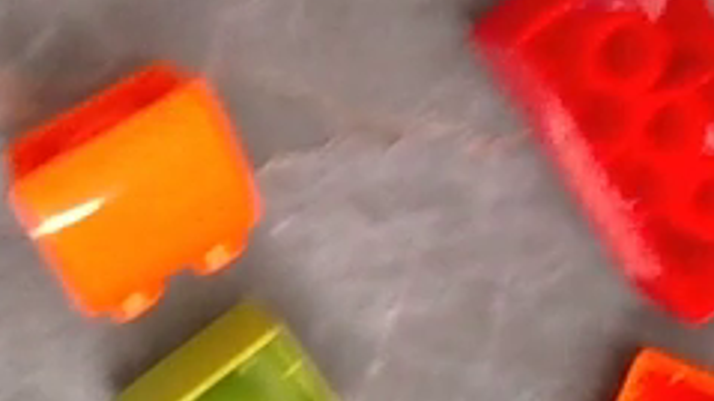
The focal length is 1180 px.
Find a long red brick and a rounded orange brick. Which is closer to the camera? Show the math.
Long red brick: pixel (655, 118), depth ≈ 20.0 cm
Rounded orange brick: pixel (138, 193), depth ≈ 17.3 cm
Comparison: 17.3 < 20.0
Closer: rounded orange brick
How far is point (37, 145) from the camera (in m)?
0.190
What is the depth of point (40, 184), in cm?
16.9
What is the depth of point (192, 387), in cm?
19.0
